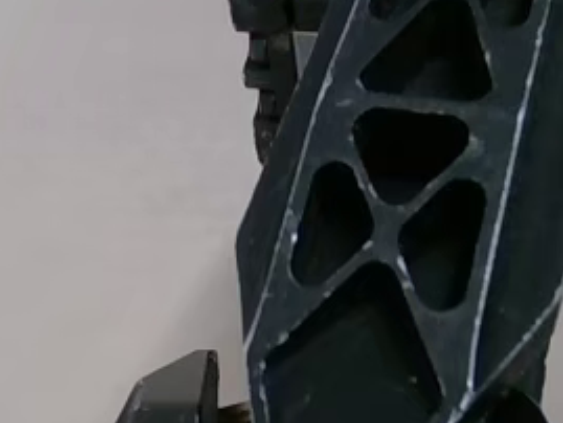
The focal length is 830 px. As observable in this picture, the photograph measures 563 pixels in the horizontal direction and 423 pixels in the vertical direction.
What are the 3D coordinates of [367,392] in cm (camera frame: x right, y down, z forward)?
(0.7, 1.4, 6.5)

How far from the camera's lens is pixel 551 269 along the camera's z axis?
6.6 cm

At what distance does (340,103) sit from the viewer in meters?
0.074

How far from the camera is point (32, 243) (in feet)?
0.888

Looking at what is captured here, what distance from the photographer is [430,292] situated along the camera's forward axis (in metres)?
0.067

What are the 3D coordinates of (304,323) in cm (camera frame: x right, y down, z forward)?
(0.2, 0.9, 6.7)

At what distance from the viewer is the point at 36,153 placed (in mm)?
302

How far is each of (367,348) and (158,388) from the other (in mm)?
23

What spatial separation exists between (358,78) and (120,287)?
19.3cm

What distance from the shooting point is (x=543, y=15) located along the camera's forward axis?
0.074 m

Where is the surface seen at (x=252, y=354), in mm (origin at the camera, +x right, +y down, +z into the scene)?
(-2, 12, 68)

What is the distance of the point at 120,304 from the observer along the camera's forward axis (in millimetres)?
251

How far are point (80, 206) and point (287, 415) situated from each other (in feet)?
0.750

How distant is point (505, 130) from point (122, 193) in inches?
9.02

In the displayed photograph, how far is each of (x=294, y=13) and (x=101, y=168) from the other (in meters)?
0.204

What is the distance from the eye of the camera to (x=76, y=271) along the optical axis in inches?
10.30

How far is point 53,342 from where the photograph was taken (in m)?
0.242

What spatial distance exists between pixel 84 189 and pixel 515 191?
0.238 meters
